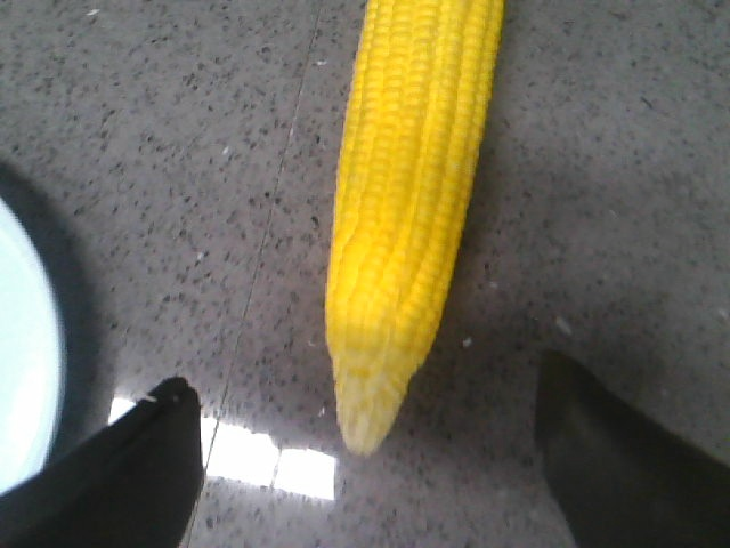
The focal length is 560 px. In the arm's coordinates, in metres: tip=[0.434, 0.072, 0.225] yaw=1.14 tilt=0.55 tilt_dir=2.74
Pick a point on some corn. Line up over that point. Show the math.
Corn: pixel (427, 56)
Spot straight below the gripper: (378, 397)
Error right in the picture ≈ 0.018 m
Error up in the picture ≈ 0.113 m
Picture right, in the arm's axes = (cos(yaw), sin(yaw)) = (cos(1.14), sin(1.14)) = (0.418, 0.909)
Picture up, in the arm's axes = (-sin(yaw), cos(yaw)) = (-0.909, 0.418)
Move = error right × picture right + error up × picture up = 0.018 × (0.418, 0.909) + 0.113 × (-0.909, 0.418) = (-0.095, 0.064) m
Target = tip + move = (0.434, 0.072) + (-0.095, 0.064) = (0.339, 0.136) m
Length of the move = √((-0.095)² + 0.064²) = 0.115 m
Lined up already (within 0.02 m)? 0.115 ≥ 0.02, so no
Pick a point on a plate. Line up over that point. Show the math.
Plate: pixel (31, 339)
Spot straight below the gripper: (378, 397)
Error right in the picture ≈ -0.128 m
Error up in the picture ≈ 0.023 m
Picture right, in the arm's axes = (cos(yaw), sin(yaw)) = (cos(1.14), sin(1.14)) = (0.418, 0.909)
Picture up, in the arm's axes = (-sin(yaw), cos(yaw)) = (-0.909, 0.418)
Move = error right × picture right + error up × picture up = -0.128 × (0.418, 0.909) + 0.023 × (-0.909, 0.418) = (-0.074, -0.107) m
Target = tip + move = (0.434, 0.072) + (-0.074, -0.107) = (0.360, -0.035) m
Length of the move = √((-0.074)² + (-0.107)²) = 0.130 m
Lined up already (within 0.02 m)? 0.130 ≥ 0.02, so no
